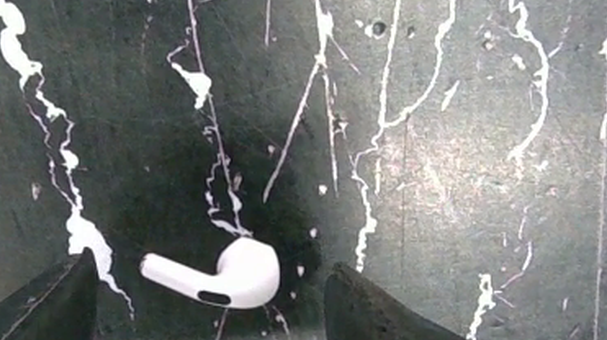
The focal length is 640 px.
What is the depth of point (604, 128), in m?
0.146
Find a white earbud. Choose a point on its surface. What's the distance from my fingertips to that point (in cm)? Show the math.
Where the fingertips would meet: at (207, 270), depth ≈ 14.9 cm
White earbud: at (244, 283), depth ≈ 14.8 cm
Forward = object depth − fingertip depth = 14.8 − 14.9 = -0.1 cm
Right of the fingertips ≈ 0.8 cm
Down from the fingertips ≈ 0.3 cm
Straight-line distance = √(forward² + right² + down²) = √((-0.1)² + 0.8² + 0.3²) = 0.9 cm
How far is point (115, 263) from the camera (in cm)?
16.1
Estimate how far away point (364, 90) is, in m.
0.145
